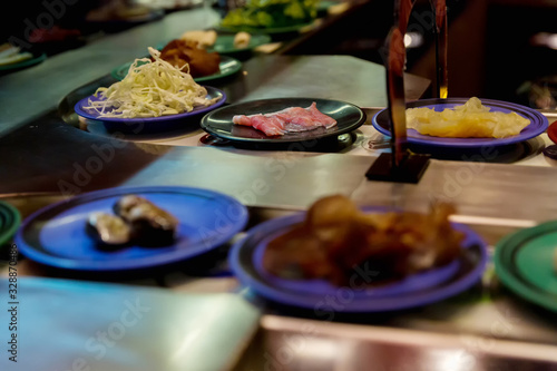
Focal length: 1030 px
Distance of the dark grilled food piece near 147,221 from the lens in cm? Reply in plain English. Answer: 67.4 centimeters or so.
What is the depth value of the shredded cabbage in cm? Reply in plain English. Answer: The camera is 99.1 centimeters from the shredded cabbage.
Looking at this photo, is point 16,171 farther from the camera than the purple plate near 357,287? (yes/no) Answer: yes
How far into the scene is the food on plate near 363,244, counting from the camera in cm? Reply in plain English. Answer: The camera is 62.2 centimeters from the food on plate near 363,244.
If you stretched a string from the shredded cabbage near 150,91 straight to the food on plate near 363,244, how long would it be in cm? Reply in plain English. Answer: It comes to 42.7 centimeters.
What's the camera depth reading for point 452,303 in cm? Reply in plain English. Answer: Roughly 62.3 centimeters from the viewpoint.
